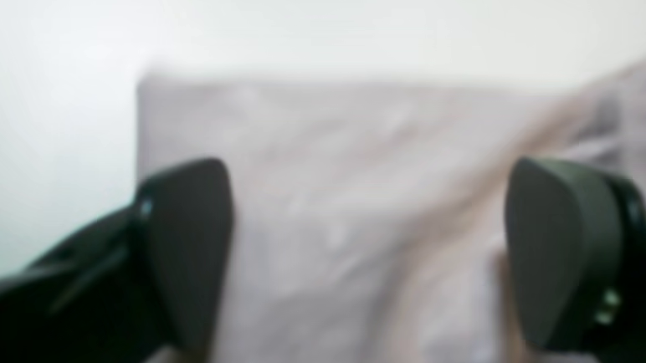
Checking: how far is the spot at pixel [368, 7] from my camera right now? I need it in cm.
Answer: 19.7
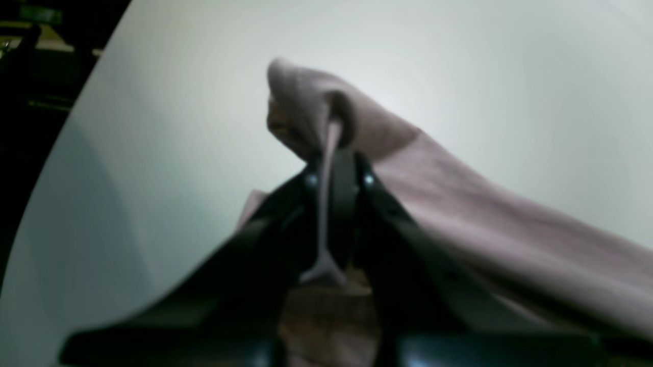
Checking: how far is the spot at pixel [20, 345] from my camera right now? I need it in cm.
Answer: 16.9
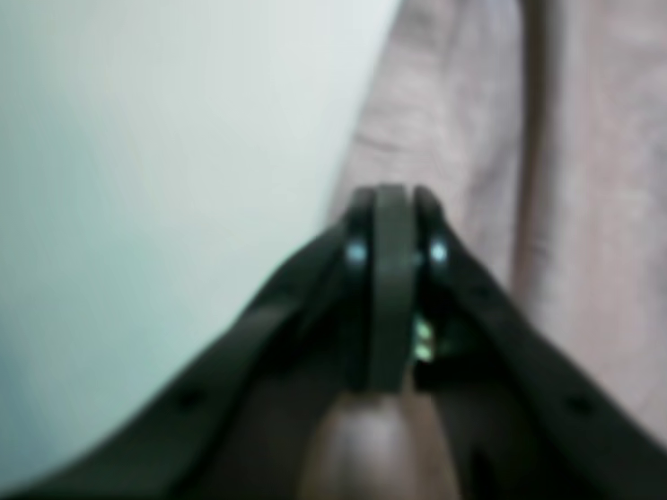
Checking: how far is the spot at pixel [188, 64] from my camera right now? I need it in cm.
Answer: 14.4
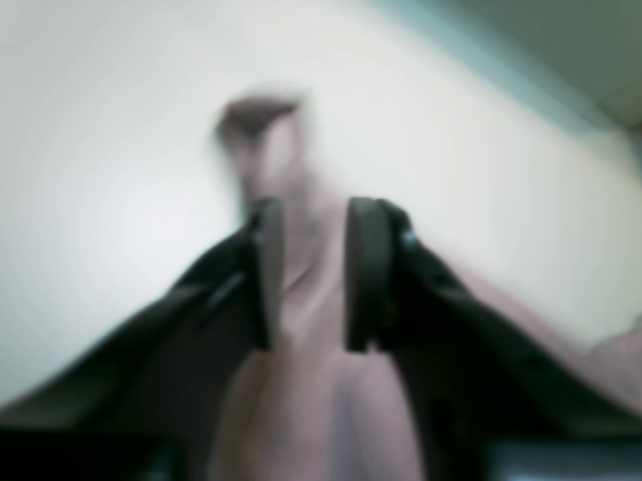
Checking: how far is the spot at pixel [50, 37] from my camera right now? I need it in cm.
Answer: 20.9
